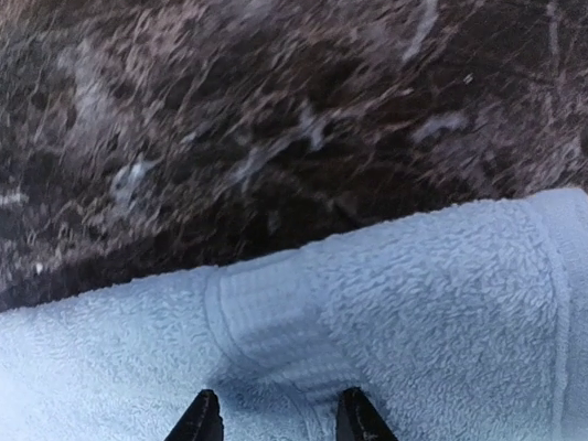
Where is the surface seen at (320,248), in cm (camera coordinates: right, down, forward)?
(0.6, 0.7, 9.2)

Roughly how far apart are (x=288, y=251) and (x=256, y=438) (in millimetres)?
56

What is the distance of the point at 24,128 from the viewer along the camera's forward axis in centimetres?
11.4

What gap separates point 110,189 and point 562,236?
127mm

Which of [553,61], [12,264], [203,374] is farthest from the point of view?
[12,264]

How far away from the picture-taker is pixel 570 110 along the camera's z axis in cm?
7.7

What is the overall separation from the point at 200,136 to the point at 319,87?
0.035 metres

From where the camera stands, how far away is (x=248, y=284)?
94mm

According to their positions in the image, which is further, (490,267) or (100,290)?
(100,290)

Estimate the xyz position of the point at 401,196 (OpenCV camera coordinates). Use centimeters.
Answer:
(2.6, -0.6, 8.9)

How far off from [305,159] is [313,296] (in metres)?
0.034

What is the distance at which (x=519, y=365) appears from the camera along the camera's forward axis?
3.18 inches

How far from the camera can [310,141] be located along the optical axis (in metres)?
0.093

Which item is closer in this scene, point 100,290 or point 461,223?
point 461,223

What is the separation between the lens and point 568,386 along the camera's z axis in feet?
0.255

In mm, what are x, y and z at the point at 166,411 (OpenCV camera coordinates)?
(-40, 60, 104)

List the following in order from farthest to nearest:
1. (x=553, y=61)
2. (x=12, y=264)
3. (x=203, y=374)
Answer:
(x=12, y=264)
(x=203, y=374)
(x=553, y=61)

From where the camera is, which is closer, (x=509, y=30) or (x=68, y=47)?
(x=509, y=30)

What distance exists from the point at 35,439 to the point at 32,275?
3.29 inches

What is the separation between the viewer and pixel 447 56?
8.3 cm

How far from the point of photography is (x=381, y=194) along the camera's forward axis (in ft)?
0.296

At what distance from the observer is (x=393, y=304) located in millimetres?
86

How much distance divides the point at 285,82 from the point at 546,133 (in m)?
0.069
